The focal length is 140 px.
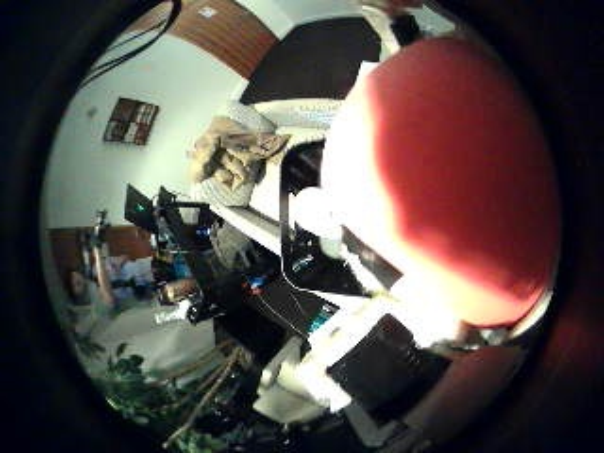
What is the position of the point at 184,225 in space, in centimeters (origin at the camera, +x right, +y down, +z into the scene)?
(-74.5, 1.8, 76.3)

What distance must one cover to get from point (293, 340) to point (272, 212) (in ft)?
3.910

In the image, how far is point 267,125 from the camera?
81.5 centimetres

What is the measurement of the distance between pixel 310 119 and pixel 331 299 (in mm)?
856

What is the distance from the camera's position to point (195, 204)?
1.030 meters

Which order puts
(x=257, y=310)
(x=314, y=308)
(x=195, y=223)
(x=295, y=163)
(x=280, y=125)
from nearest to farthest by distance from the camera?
(x=295, y=163), (x=280, y=125), (x=314, y=308), (x=257, y=310), (x=195, y=223)

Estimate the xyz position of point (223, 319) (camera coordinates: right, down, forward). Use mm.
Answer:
(-741, 959, 1121)

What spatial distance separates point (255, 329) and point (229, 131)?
1.673m

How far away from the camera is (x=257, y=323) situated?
1.272 metres

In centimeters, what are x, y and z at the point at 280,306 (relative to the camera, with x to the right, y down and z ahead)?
(-19.2, 86.3, 132.2)

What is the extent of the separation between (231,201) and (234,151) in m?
0.316

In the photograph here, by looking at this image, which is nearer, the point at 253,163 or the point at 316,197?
the point at 316,197

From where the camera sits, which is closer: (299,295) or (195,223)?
(299,295)

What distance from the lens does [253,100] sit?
1577mm

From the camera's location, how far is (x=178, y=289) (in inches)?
18.46

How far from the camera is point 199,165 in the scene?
57.9cm

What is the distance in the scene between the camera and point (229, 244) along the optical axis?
3.576 ft

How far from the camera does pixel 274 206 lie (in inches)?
34.40

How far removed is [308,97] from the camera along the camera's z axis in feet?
3.989

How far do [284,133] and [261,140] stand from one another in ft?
0.693

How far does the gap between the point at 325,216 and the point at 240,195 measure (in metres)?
0.784

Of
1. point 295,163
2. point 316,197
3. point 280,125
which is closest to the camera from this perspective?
point 316,197

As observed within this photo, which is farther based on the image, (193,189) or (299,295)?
(299,295)
